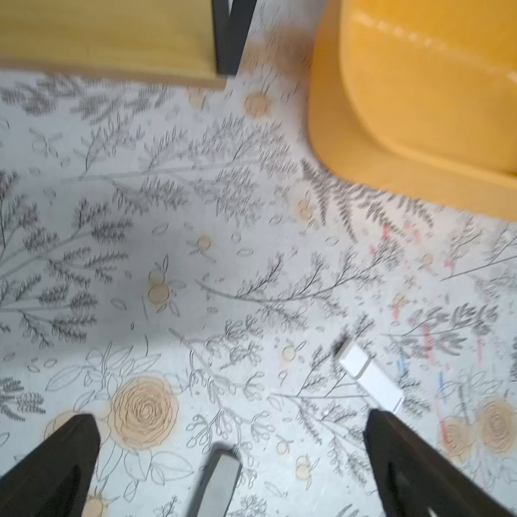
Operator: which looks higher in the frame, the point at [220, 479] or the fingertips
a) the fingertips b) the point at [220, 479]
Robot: a) the fingertips
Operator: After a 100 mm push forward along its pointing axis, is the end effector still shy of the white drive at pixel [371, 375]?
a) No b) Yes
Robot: a) No
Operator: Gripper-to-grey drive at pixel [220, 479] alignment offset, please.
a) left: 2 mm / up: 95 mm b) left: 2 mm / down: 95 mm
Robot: b) left: 2 mm / down: 95 mm
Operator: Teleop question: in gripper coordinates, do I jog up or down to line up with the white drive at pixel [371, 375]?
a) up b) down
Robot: b) down
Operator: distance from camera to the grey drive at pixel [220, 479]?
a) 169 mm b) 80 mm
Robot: a) 169 mm
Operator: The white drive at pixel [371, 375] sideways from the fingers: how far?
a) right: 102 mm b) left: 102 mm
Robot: a) right: 102 mm
